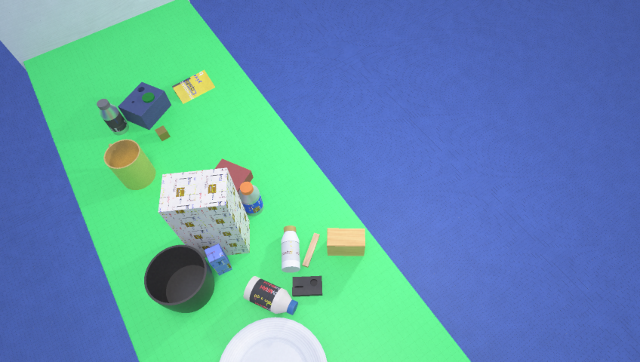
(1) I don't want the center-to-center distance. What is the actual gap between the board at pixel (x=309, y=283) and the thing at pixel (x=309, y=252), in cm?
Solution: 2.4 centimeters
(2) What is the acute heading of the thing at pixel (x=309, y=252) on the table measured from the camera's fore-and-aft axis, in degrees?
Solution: 22 degrees
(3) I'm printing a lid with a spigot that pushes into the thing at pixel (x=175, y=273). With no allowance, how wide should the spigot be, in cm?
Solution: 12.2 centimeters
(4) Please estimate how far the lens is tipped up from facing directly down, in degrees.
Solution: 31 degrees
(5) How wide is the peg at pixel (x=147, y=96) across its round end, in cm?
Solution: 3.4 centimeters
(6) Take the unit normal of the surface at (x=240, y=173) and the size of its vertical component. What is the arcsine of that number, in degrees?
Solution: 90 degrees
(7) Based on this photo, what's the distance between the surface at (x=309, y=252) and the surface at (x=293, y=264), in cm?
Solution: 6.3 centimeters
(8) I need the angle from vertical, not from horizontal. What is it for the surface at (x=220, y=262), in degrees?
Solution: 1 degree
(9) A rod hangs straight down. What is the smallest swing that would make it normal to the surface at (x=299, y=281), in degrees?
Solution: 2 degrees
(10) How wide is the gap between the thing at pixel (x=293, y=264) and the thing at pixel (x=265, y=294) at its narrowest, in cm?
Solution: 3.9 centimeters
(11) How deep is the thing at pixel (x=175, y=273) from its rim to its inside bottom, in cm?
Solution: 9.5 centimeters
